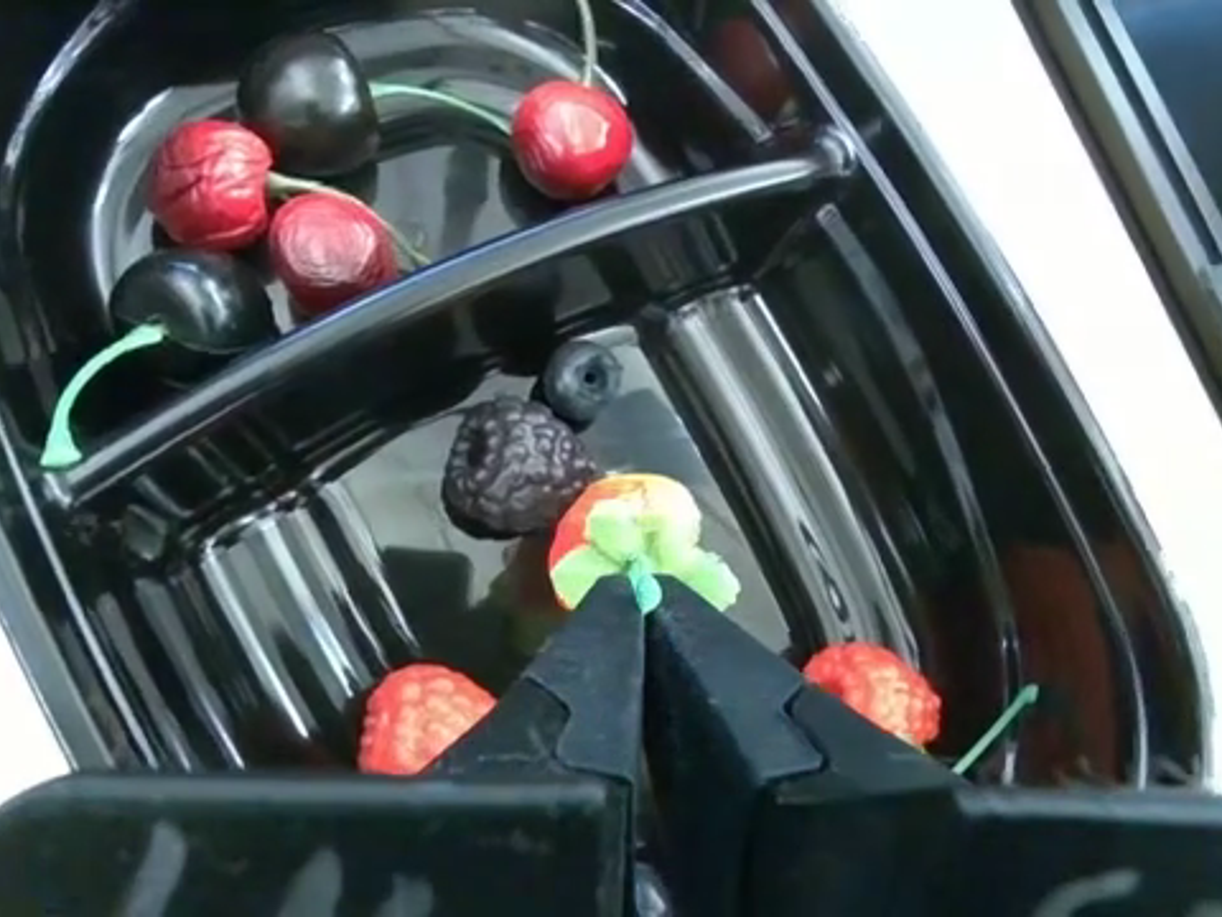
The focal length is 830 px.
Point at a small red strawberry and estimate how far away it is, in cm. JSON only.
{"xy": [851, 671], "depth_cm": 15.9}
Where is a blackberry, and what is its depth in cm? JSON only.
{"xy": [518, 475], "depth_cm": 15.0}
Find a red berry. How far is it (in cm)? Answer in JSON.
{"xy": [568, 126], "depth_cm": 16.3}
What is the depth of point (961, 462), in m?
0.16
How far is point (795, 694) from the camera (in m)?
0.07
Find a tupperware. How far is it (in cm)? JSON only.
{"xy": [225, 569], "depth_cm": 14.8}
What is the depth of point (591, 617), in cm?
9.0
